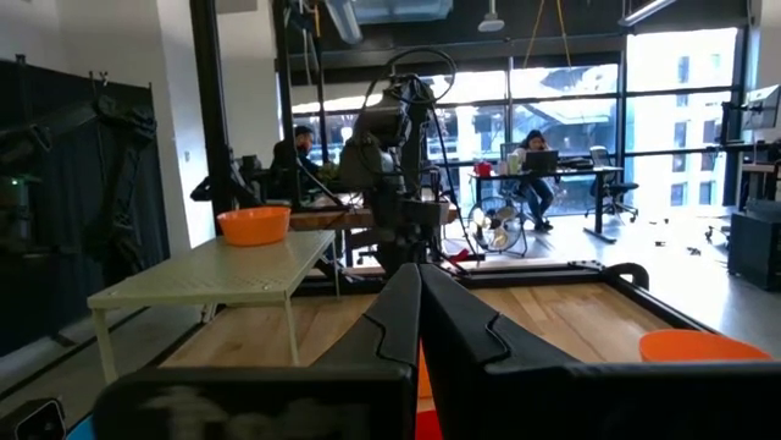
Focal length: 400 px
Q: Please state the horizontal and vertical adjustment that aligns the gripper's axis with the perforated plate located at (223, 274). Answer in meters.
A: 0.208 to the left, 0.173 down
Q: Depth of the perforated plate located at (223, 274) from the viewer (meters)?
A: 0.475
